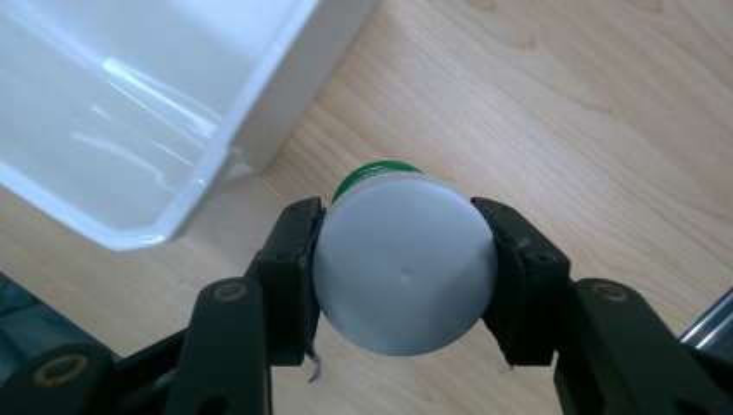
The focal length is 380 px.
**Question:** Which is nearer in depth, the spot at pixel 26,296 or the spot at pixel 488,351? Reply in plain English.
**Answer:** the spot at pixel 488,351

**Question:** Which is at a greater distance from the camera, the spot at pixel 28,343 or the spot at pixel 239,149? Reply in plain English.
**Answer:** The spot at pixel 28,343 lies farther out.

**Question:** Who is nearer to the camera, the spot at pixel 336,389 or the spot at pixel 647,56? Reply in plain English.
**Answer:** It looks like the spot at pixel 647,56 is nearer.

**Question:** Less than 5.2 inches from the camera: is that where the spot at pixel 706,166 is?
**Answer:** No.

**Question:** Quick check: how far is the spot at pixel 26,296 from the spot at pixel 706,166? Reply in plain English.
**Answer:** 24.1 inches or so.

